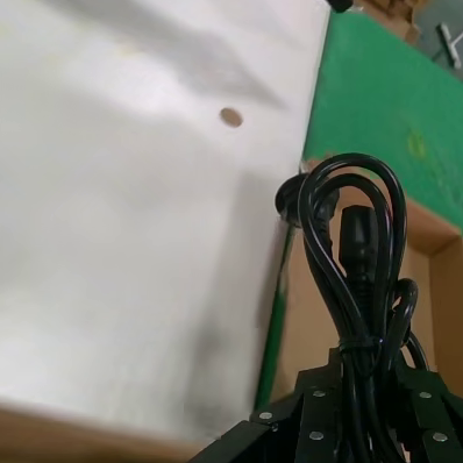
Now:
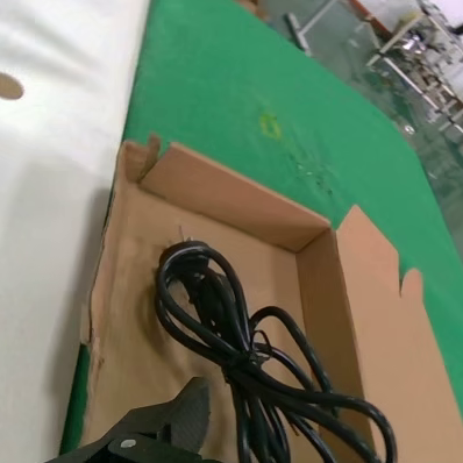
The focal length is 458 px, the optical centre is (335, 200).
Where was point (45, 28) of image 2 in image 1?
[255, 73]
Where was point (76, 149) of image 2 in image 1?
[273, 163]
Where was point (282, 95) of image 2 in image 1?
[427, 117]
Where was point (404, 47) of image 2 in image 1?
out of view
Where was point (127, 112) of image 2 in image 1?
[306, 135]
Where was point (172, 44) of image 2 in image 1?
[340, 78]
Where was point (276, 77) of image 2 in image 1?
[423, 100]
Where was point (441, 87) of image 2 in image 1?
out of view
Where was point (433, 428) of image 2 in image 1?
out of view
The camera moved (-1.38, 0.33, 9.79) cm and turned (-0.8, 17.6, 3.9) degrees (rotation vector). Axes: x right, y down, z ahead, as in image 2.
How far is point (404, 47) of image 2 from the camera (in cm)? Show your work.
Match in image 1: out of view, so can't triangulate
Depth: about 487.2 cm
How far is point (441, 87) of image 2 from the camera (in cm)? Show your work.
Match in image 1: out of view, so can't triangulate
Depth: about 502.2 cm
